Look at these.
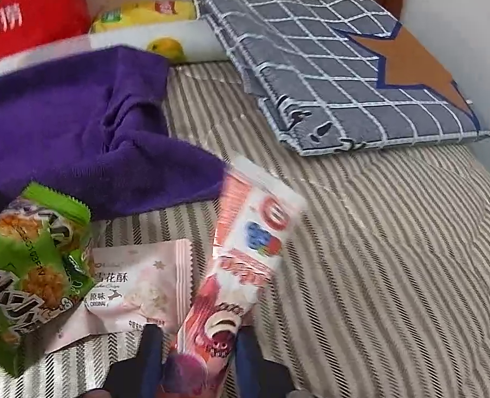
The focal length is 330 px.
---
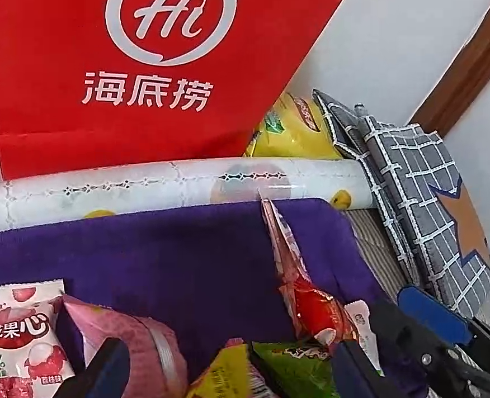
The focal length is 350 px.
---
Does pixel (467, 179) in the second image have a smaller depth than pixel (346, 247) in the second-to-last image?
No

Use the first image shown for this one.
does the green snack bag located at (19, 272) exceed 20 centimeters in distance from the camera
No

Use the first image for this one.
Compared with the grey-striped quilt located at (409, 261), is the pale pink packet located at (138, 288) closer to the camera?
Yes

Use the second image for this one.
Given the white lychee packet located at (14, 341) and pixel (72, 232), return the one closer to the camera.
white lychee packet located at (14, 341)

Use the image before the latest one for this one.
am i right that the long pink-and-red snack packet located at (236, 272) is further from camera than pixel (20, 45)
No

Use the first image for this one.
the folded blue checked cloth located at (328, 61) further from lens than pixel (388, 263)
Yes

